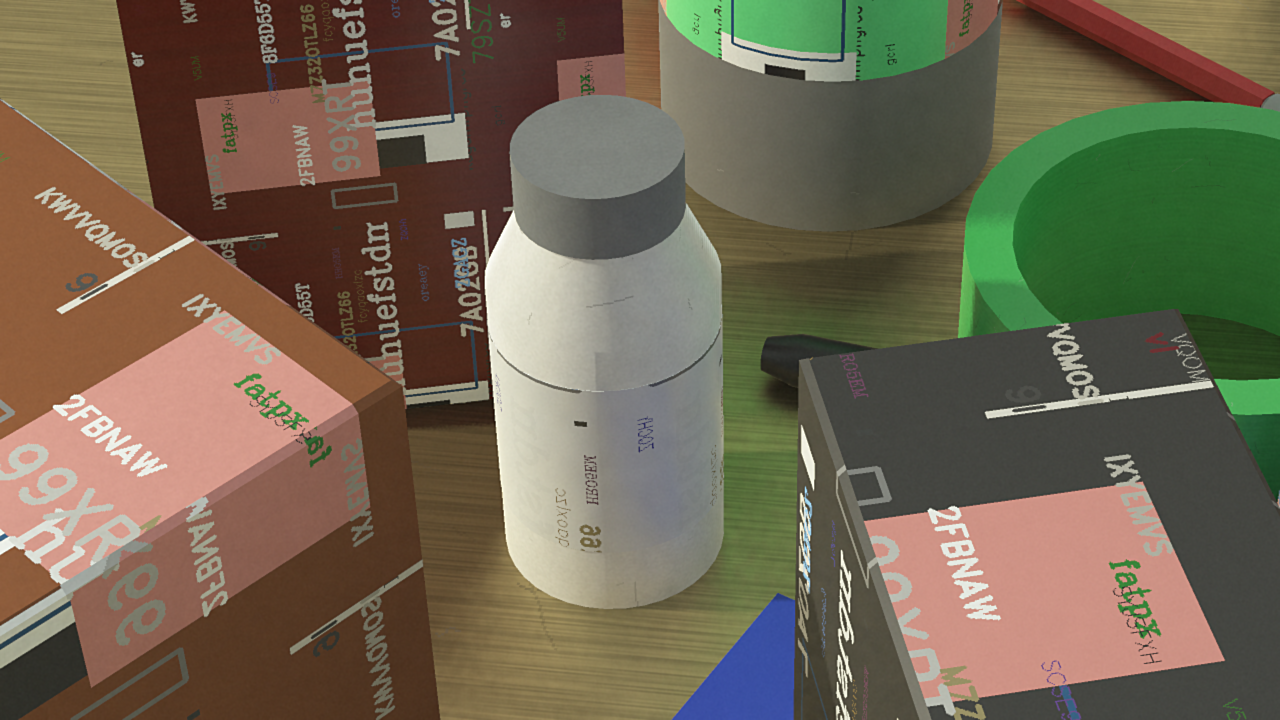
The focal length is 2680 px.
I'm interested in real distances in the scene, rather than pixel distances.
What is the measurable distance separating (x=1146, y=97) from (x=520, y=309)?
0.216 meters

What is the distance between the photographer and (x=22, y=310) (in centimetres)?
28.4

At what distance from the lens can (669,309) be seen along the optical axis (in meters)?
0.462

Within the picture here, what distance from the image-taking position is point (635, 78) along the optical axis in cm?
63.3

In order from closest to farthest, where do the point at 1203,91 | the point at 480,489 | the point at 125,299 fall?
the point at 125,299
the point at 480,489
the point at 1203,91

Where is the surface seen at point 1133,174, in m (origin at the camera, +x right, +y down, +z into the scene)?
(0.099, -0.037, 0.537)

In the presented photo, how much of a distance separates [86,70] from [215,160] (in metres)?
0.156

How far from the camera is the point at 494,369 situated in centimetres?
48.3

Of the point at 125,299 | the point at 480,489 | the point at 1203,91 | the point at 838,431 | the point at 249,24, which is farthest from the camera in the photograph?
the point at 1203,91

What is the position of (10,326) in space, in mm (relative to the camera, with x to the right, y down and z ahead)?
(-66, -4, 282)

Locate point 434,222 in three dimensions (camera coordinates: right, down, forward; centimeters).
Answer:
(-4.0, -2.6, 51.5)

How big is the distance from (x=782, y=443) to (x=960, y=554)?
289 mm

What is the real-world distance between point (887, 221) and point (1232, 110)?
0.085 metres

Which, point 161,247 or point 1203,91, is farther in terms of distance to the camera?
point 1203,91

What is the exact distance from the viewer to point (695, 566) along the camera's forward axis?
0.504m

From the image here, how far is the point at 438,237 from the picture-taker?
518mm

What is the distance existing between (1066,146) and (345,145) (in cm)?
14.2

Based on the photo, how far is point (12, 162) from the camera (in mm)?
304

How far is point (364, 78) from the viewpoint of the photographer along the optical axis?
1.613ft

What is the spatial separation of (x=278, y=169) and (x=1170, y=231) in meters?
0.183

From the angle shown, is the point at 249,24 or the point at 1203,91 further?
the point at 1203,91

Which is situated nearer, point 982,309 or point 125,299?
point 125,299

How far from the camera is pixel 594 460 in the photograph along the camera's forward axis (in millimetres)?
477
